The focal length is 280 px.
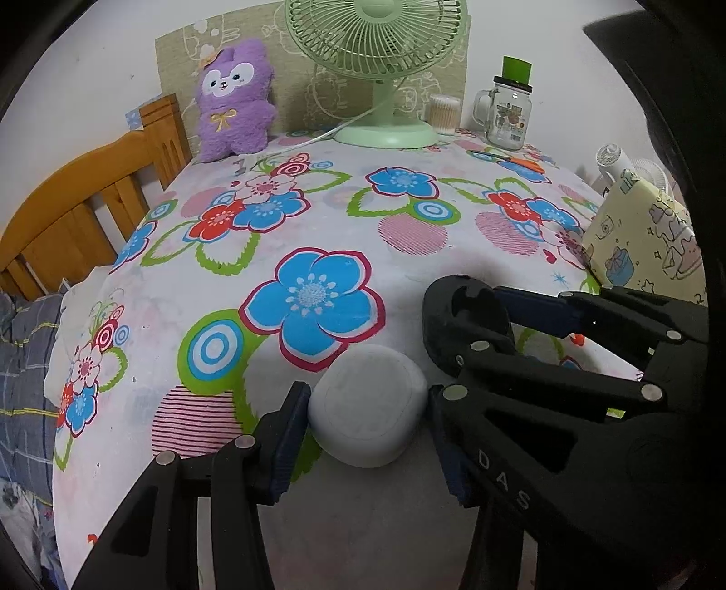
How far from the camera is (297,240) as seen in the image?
20.1cm

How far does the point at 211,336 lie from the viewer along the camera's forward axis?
147 millimetres

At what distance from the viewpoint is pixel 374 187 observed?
0.258 meters

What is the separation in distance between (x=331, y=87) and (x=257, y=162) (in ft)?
0.765

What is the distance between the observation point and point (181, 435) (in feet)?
0.359

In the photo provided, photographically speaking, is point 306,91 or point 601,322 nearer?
point 601,322

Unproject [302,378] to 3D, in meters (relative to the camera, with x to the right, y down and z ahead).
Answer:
(-0.031, 0.030, 0.133)

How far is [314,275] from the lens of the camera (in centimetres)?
17.6

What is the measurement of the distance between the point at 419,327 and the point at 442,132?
451 millimetres

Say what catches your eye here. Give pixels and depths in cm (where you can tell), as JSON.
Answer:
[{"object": "bench", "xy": [317, 218], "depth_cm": 22.0}, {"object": "green straw lid", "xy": [517, 71]}, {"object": "purple plush bunny", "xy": [236, 100], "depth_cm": 28.7}, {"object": "green desk fan", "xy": [381, 59]}]

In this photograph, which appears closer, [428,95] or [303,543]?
[303,543]

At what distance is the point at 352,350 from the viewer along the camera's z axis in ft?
0.387

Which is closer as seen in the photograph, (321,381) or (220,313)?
(321,381)

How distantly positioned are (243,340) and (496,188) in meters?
0.299

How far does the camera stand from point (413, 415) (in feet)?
0.333

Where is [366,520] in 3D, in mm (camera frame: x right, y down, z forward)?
(0, 83, 92)

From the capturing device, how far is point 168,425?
11.1 centimetres

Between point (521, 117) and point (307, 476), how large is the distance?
568mm
